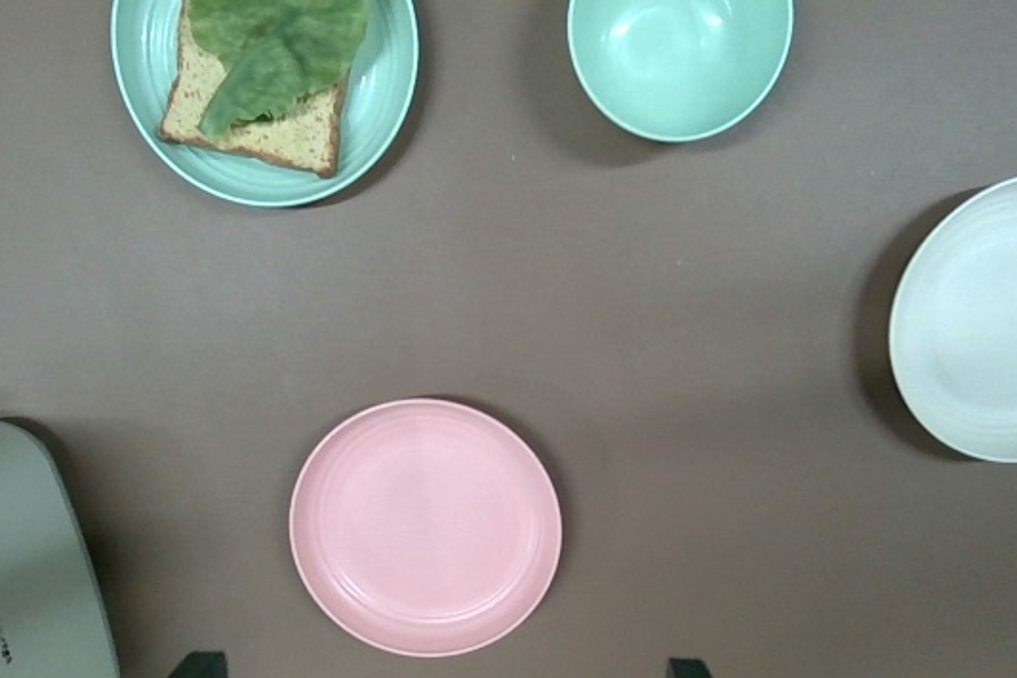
Question: check: width of the pink plate < 90 millimetres?
Answer: no

Question: What depth does the camera see the pink plate at?
Answer: Close to 554 millimetres.

